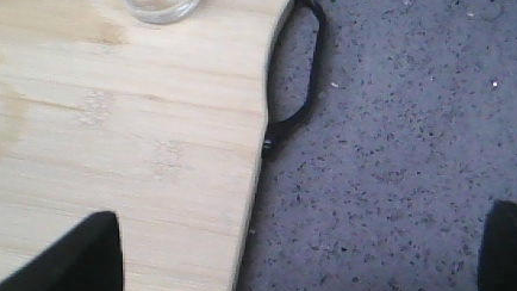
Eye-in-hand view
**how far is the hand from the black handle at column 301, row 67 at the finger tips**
My estimate: 21.0 centimeters.

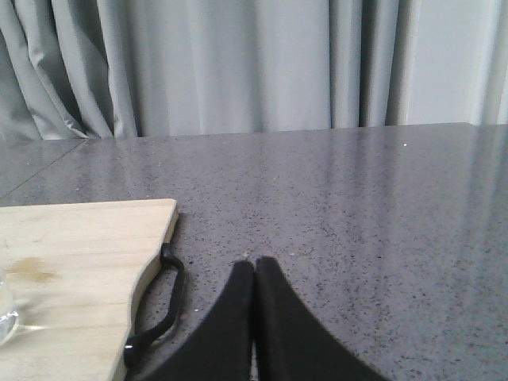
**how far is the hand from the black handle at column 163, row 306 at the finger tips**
My estimate: 16.5 centimeters.

